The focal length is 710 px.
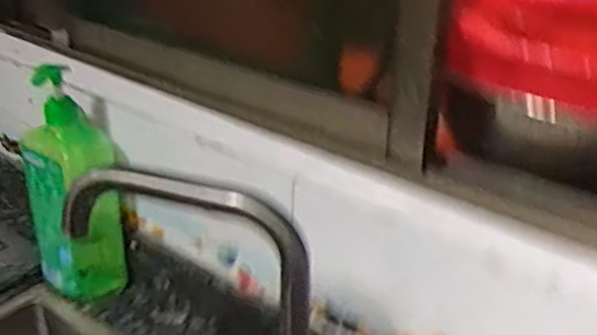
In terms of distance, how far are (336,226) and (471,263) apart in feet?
0.468

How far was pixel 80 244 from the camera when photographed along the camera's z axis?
2.744 feet

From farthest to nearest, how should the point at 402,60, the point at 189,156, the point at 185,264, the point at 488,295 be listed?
the point at 185,264 → the point at 189,156 → the point at 402,60 → the point at 488,295

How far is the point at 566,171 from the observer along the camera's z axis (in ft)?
2.055

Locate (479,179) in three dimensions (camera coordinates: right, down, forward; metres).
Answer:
(0.165, 0.011, 0.645)

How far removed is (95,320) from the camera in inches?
32.08

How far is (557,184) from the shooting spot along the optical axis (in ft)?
2.065

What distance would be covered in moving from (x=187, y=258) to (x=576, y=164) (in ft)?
1.417

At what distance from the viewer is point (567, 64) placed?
570mm

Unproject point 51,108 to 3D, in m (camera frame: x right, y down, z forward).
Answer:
(-0.267, -0.064, 0.780)

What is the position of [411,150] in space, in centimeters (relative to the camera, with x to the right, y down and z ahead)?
(10.4, -1.6, 66.1)

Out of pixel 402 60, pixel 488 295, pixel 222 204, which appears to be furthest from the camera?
pixel 402 60

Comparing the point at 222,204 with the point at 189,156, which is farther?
the point at 189,156

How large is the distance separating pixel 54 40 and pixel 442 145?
1.796 ft

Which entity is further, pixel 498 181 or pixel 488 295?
pixel 498 181

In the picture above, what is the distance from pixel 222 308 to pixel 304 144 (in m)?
0.228

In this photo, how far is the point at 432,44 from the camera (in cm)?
59.8

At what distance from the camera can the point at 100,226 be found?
0.840 m

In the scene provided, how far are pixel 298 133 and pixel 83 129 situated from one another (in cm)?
24.3

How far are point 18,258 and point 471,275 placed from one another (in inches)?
24.19

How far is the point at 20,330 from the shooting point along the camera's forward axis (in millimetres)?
1105

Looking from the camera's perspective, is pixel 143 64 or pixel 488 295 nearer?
pixel 488 295

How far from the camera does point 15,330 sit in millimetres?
1103
